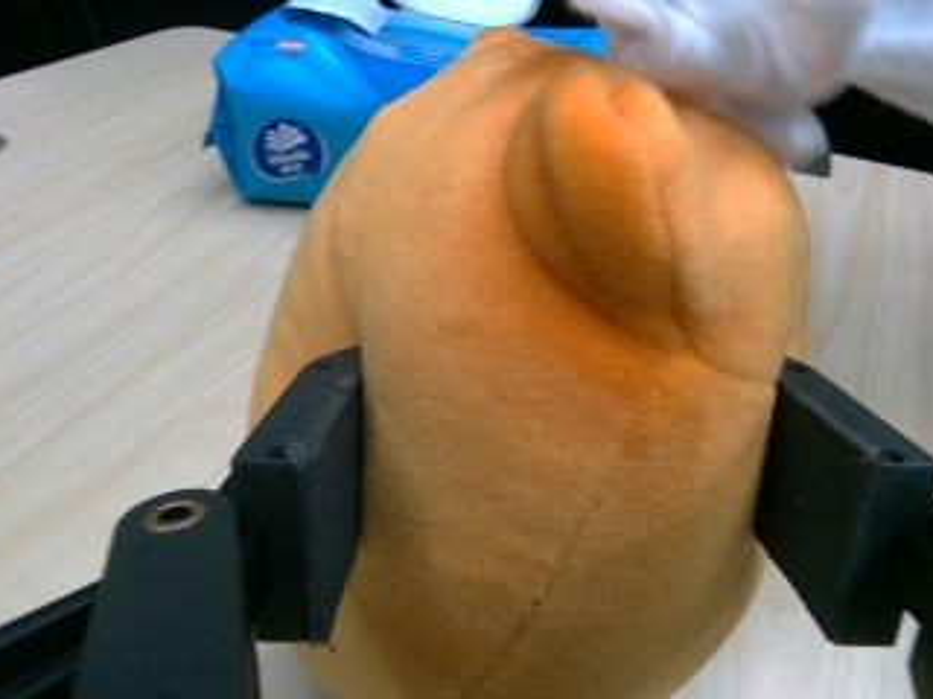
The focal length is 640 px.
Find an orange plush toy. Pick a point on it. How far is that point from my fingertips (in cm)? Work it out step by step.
Where the fingertips would meet: at (549, 391), depth ≈ 11.4 cm
Orange plush toy: at (532, 380), depth ≈ 7.6 cm
Ahead = object depth − fingertip depth = 7.6 − 11.4 = -3.8 cm
Right of the fingertips ≈ -0.5 cm
Down from the fingertips ≈ -0.4 cm
Distance = √(ahead² + right² + down²) = √((-3.8)² + (-0.5)² + (-0.4)²) = 3.9 cm
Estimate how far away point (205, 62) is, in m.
0.463
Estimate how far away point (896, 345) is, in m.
0.249
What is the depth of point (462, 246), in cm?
7.8
